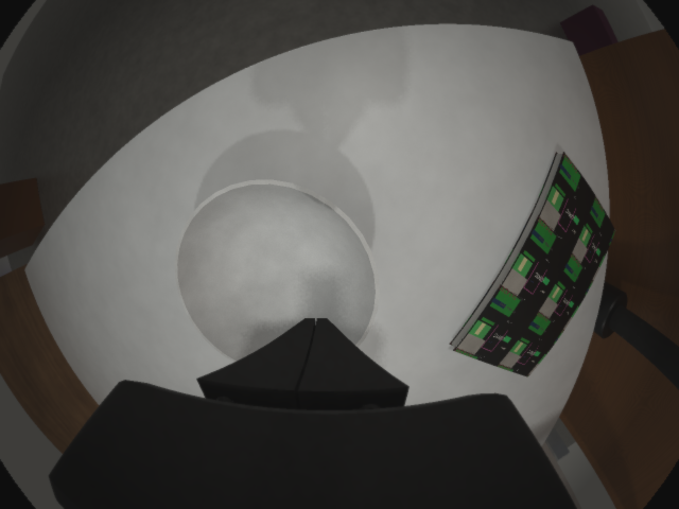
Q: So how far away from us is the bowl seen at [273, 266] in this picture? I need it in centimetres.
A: 21.3cm
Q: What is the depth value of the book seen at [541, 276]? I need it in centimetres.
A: 20.3cm
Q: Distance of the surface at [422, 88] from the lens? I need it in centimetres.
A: 16.9cm
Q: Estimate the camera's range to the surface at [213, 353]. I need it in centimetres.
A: 25.2cm
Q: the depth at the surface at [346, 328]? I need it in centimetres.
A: 19.9cm
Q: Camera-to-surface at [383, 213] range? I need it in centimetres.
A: 20.2cm
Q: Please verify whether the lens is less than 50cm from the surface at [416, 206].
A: yes
